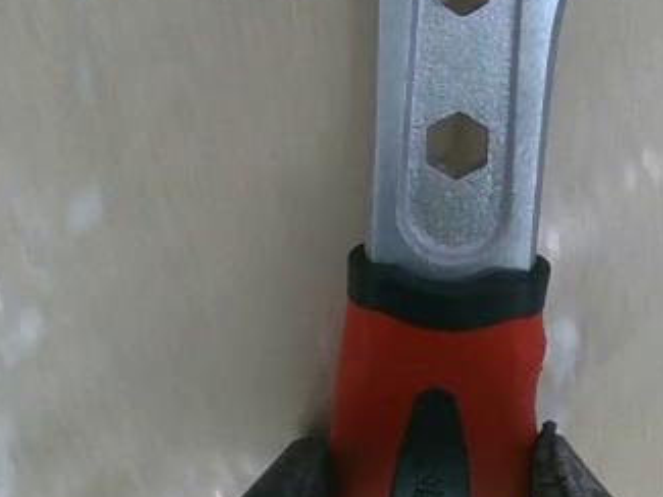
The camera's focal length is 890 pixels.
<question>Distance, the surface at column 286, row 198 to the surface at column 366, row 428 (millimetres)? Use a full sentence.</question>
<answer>The surface at column 286, row 198 and the surface at column 366, row 428 are 37 millimetres apart.</answer>
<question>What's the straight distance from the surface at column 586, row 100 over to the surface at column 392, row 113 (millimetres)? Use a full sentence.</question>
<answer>The distance from the surface at column 586, row 100 to the surface at column 392, row 113 is 33 millimetres.</answer>
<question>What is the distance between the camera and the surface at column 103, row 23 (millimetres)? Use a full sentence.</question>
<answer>Looking through the camera, the surface at column 103, row 23 is about 127 millimetres away.</answer>
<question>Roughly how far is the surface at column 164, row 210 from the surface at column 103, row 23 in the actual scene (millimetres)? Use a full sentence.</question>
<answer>The surface at column 164, row 210 and the surface at column 103, row 23 sit about 27 millimetres from each other.</answer>
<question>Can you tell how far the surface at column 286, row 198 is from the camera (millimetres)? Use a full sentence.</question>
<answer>From where the picture was taken, the surface at column 286, row 198 is about 136 millimetres away.</answer>
